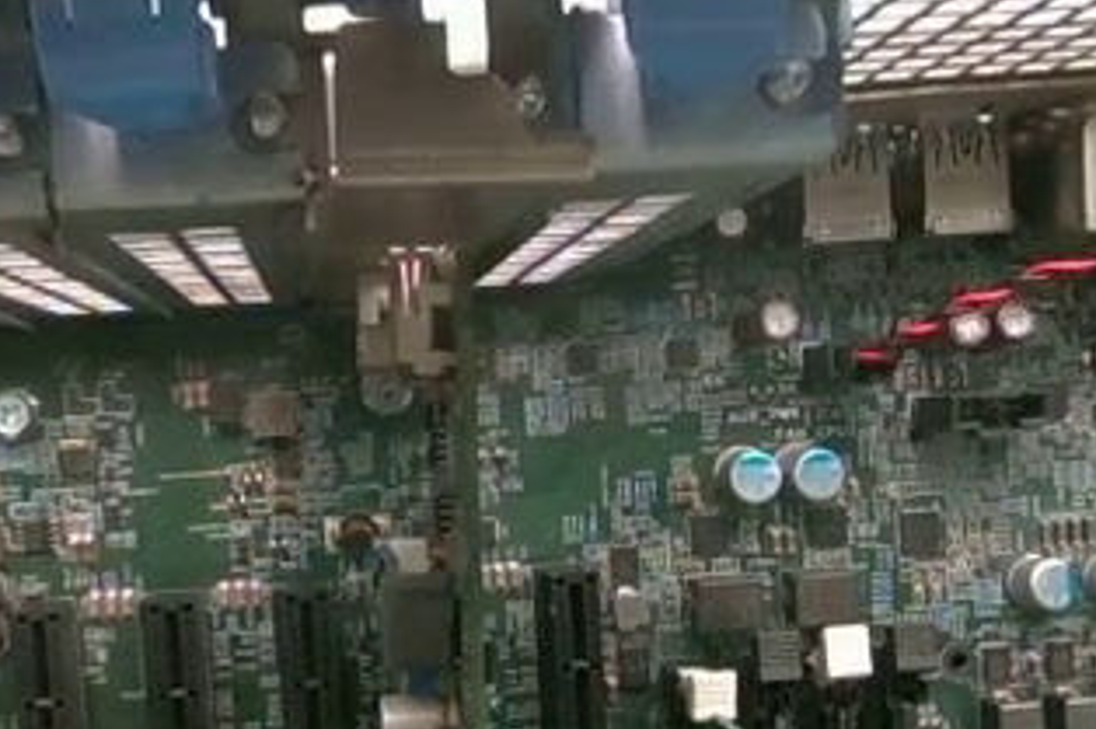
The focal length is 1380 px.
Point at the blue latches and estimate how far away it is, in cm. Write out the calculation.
Pixel: (130, 57)
Edge pixels: (40, 67), (213, 41)
Apparent span = sqrt((213 - 40)^2 + (67 - 41)^2) = 175 px
Real span: about 1.2 cm
Distance = focal length * real span / apparent span = 1380 * 1.2 / 175 = 9.5 cm
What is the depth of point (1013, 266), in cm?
21.2
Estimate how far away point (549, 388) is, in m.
0.217
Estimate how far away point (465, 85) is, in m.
0.107
